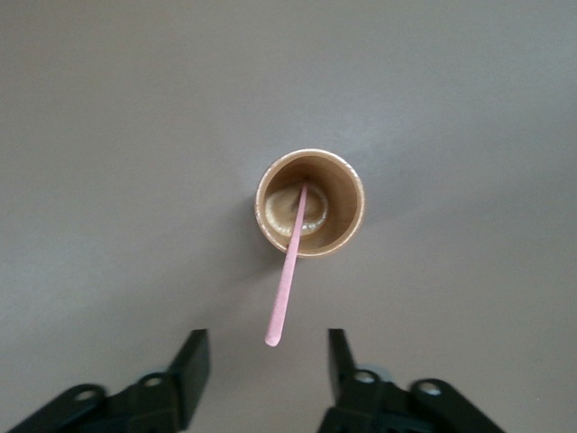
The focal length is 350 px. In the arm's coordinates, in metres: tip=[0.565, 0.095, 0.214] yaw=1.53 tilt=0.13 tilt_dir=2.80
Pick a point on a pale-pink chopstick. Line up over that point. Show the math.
Pale-pink chopstick: pixel (279, 310)
Where the gripper would land: (268, 331)
Gap right in the picture: about 0.007 m
Gap up in the picture: about 0.008 m
Picture right, in the arm's axes = (cos(yaw), sin(yaw)) = (cos(1.53), sin(1.53)) = (0.041, 0.999)
Picture up, in the arm's axes = (-sin(yaw), cos(yaw)) = (-0.999, 0.041)
Move = gap right * picture right + gap up * picture up = 0.007 * (0.041, 0.999) + 0.008 * (-0.999, 0.041) = (-0.008, 0.007) m
Goal = tip + move = (0.565, 0.095) + (-0.008, 0.007) = (0.557, 0.102) m
Length of the move = sqrt((-0.008)^2 + 0.007^2) = 0.011 m
Lined up before the move (within 0.02 m)? 0.011 < 0.02, so yes
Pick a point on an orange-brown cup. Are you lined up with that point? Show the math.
Orange-brown cup: pixel (335, 198)
Where the gripper would land: (268, 331)
Gap right in the picture: about 0.061 m
Gap up in the picture: about 0.078 m
Picture right, in the arm's axes = (cos(yaw), sin(yaw)) = (cos(1.53), sin(1.53)) = (0.041, 0.999)
Picture up, in the arm's axes = (-sin(yaw), cos(yaw)) = (-0.999, 0.041)
Move = gap right * picture right + gap up * picture up = 0.061 * (0.041, 0.999) + 0.078 * (-0.999, 0.041) = (-0.075, 0.064) m
Goal = tip + move = (0.565, 0.095) + (-0.075, 0.064) = (0.490, 0.159) m
Length of the move = sqrt((-0.075)^2 + 0.064^2) = 0.099 m
Lined up (within 0.02 m)? 0.099 >= 0.02, so no
